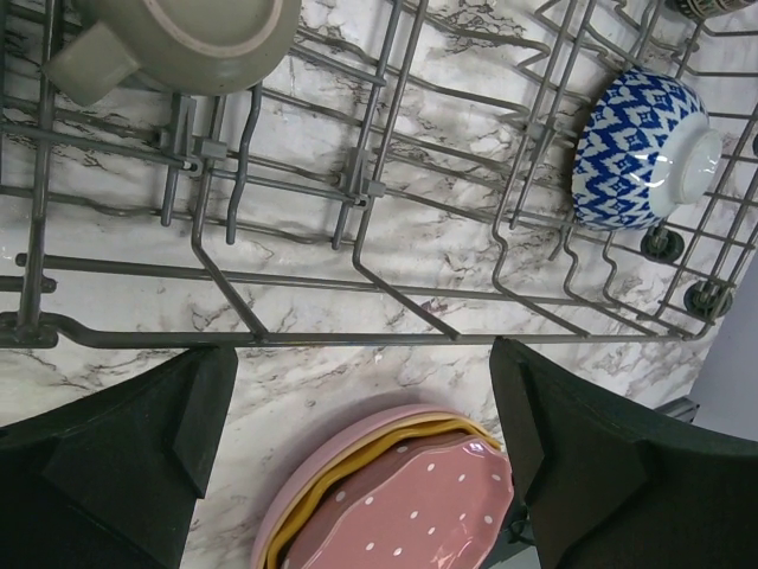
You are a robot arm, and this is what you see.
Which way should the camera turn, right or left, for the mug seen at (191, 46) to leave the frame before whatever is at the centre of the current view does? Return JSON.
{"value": "right"}
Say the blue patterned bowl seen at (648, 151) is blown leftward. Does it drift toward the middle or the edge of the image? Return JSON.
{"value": "the middle"}
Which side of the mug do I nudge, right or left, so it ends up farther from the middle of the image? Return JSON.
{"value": "right"}
